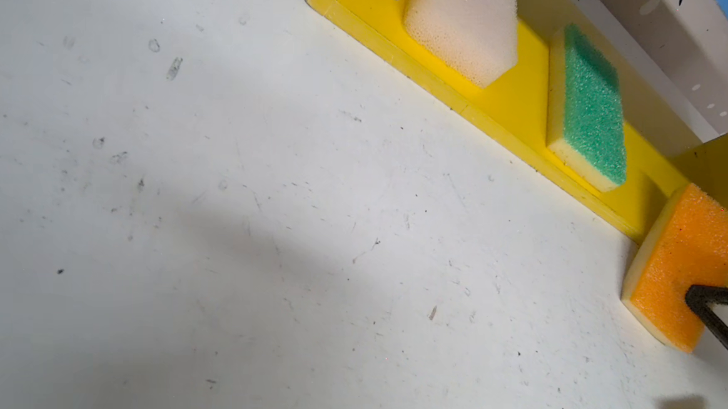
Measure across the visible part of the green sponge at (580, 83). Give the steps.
Real size ≈ 12.5 cm
Edges: (575, 26), (590, 183)
Size in pixels = √((590 − 575)² + (183 − 26)²) = 158 px
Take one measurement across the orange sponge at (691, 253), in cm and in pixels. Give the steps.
Real size ≈ 11.9 cm
Edges: (648, 329), (719, 205)
Size in pixels = √((719 − 648)² + (329 − 205)²) = 143 px
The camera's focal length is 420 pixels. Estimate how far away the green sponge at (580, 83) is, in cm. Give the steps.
Distance from the camera = focal length × real size / size in pixels = 420 × 12.5 / 158 = 33.2 cm
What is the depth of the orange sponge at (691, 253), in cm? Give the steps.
Distance from the camera = focal length × real size / size in pixels = 420 × 11.9 / 143 = 35.0 cm
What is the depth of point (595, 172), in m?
0.32
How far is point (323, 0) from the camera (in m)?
0.23
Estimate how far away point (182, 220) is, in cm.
16.4
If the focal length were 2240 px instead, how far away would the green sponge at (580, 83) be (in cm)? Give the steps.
Distance from the camera = focal length × real size / size in pixels = 2240 × 12.5 / 158 = 177.2 cm
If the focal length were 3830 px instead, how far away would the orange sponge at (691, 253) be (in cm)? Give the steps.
Distance from the camera = focal length × real size / size in pixels = 3830 × 11.9 / 143 = 318.7 cm
